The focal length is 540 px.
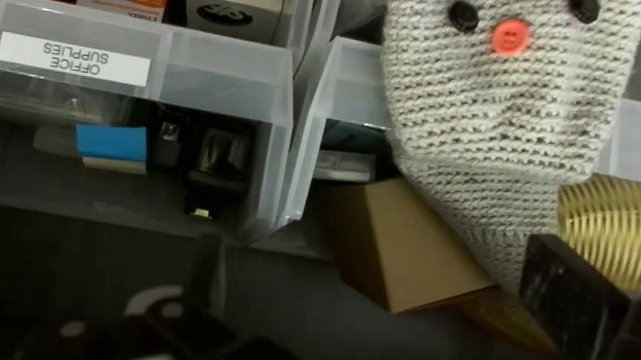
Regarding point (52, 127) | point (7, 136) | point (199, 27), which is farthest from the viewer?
point (7, 136)

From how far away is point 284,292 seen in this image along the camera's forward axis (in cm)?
61.0

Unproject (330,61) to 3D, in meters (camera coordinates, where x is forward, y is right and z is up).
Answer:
(0.322, 0.005, 0.070)

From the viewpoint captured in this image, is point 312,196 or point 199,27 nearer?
point 199,27

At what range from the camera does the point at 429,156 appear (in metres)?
0.324

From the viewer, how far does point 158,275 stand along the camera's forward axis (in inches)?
23.36

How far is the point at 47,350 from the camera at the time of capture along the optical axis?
0.309 ft

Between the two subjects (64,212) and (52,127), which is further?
(64,212)

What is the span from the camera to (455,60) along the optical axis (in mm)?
309

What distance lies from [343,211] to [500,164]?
19.2 centimetres

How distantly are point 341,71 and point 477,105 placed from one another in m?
0.079

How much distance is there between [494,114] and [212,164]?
22.2cm

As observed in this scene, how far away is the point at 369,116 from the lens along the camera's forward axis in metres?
0.325

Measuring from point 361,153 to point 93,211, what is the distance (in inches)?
11.84

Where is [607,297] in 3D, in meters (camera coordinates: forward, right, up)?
(0.131, 0.066, -0.027)

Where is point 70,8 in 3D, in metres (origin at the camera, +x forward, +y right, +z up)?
(0.331, -0.156, 0.107)

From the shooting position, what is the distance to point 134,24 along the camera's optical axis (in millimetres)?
337

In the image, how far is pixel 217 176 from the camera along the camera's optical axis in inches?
17.17

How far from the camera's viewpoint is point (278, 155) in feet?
1.101

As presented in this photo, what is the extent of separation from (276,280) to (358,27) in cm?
33.4

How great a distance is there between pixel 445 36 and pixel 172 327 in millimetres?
250

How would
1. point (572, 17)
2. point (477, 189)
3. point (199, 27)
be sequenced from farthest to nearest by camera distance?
point (199, 27), point (477, 189), point (572, 17)
